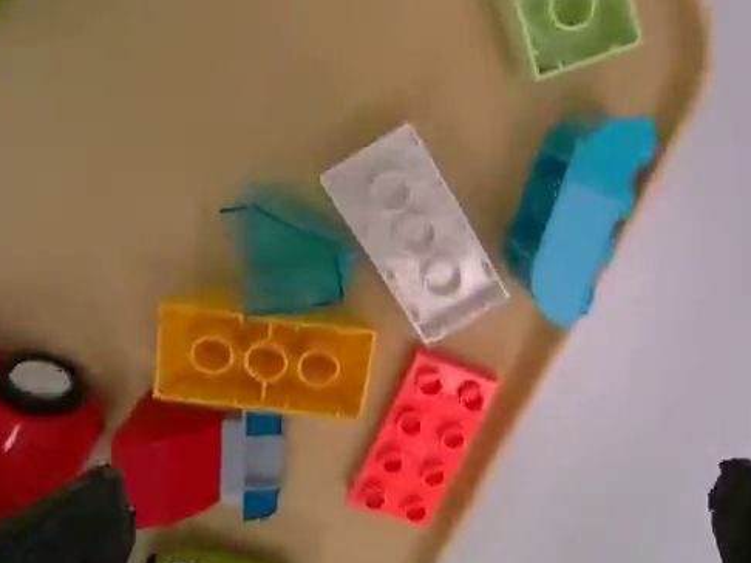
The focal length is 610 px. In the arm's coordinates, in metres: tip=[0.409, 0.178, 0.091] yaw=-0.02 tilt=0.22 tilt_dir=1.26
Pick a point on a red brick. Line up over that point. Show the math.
Red brick: pixel (421, 436)
Going straight down, the gripper lands at: (402, 307)
Error right in the image ≈ 0.006 m
Error up in the image ≈ -0.048 m
Image right, in the arm's axes = (cos(yaw), sin(yaw)) = (cos(-0.02), sin(-0.02)) = (1.000, -0.020)
Image up, in the arm's axes = (-sin(yaw), cos(yaw)) = (0.020, 1.000)
Move = error right · image right + error up · image up = 0.006 · (1.000, -0.020) + (-0.048) · (0.020, 1.000) = (0.005, -0.048) m
New position = tip + move = (0.409, 0.178) + (0.005, -0.048) = (0.414, 0.130) m
Length of the move = √(0.005² + (-0.048)²) = 0.048 m
Lined up before the move (within 0.02 m)? 0.048 ≥ 0.02, so no
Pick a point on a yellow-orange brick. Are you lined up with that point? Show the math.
Yellow-orange brick: pixel (265, 359)
Going straight down, the gripper lands at: (402, 307)
Error right in the image ≈ -0.043 m
Error up in the image ≈ -0.012 m
Image right, in the arm's axes = (cos(yaw), sin(yaw)) = (cos(-0.02), sin(-0.02)) = (1.000, -0.020)
Image up, in the arm's axes = (-sin(yaw), cos(yaw)) = (0.020, 1.000)
Move = error right · image right + error up · image up = -0.043 · (1.000, -0.020) + (-0.012) · (0.020, 1.000) = (-0.043, -0.011) m
New position = tip + move = (0.409, 0.178) + (-0.043, -0.011) = (0.366, 0.167) m
Length of the move = √((-0.043)² + (-0.011)²) = 0.044 m
Lined up (within 0.02 m)? 0.044 ≥ 0.02, so no
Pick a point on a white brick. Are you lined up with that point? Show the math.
White brick: pixel (414, 232)
Going straight down, the gripper lands at: (402, 307)
Error right in the image ≈ 0.004 m
Error up in the image ≈ 0.025 m
Image right, in the arm's axes = (cos(yaw), sin(yaw)) = (cos(-0.02), sin(-0.02)) = (1.000, -0.020)
Image up, in the arm's axes = (-sin(yaw), cos(yaw)) = (0.020, 1.000)
Move = error right · image right + error up · image up = 0.004 · (1.000, -0.020) + 0.025 · (0.020, 1.000) = (0.005, 0.025) m
New position = tip + move = (0.409, 0.178) + (0.005, 0.025) = (0.414, 0.203) m
Length of the move = √(0.005² + 0.025²) = 0.025 m
Lined up (within 0.02 m)? 0.025 ≥ 0.02, so no
